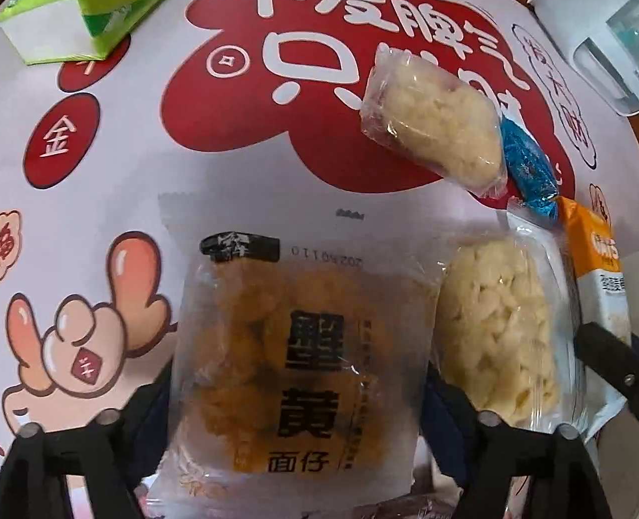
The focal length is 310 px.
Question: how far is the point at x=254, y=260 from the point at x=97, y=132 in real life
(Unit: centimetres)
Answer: 12.6 cm

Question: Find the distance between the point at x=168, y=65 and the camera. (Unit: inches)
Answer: 5.4 in

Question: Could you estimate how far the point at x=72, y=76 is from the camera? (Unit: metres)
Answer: 0.123 m

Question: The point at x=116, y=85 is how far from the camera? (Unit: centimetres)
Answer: 12.8 cm

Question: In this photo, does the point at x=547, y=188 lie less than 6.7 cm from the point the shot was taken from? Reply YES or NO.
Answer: NO

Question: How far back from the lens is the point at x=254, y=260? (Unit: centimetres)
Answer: 8.3 cm

